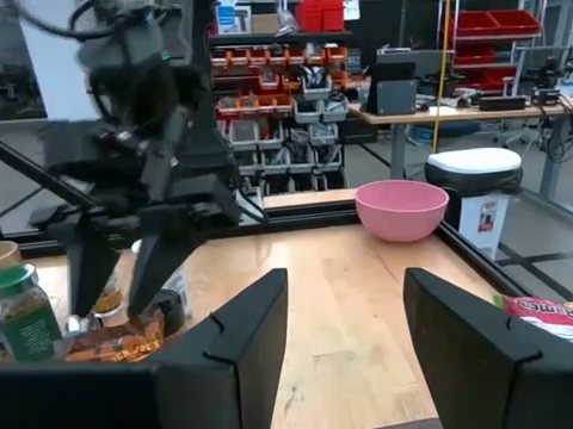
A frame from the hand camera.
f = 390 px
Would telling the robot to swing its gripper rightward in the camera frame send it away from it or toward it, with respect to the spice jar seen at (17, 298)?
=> Away from it
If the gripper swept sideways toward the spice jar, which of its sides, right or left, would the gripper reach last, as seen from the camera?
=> Left
